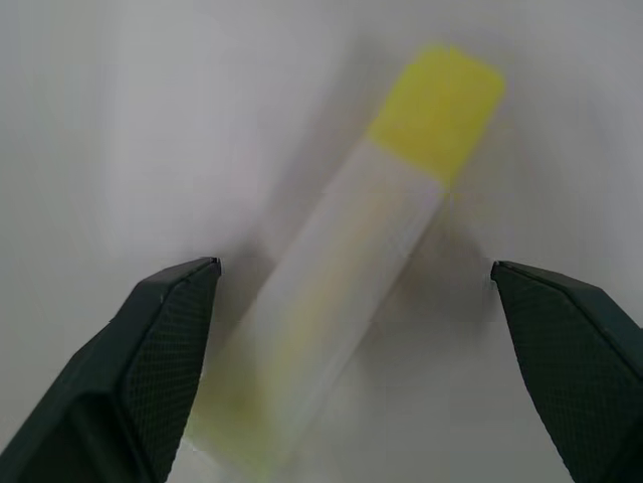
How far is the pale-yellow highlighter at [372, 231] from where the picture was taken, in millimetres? approximately 90 mm
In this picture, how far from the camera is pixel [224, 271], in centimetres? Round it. approximately 10 cm
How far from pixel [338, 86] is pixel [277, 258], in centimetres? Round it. approximately 5 cm
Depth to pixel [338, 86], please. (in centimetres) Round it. approximately 11 cm
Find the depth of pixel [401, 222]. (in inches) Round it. approximately 4 in
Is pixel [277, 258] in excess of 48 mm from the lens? yes
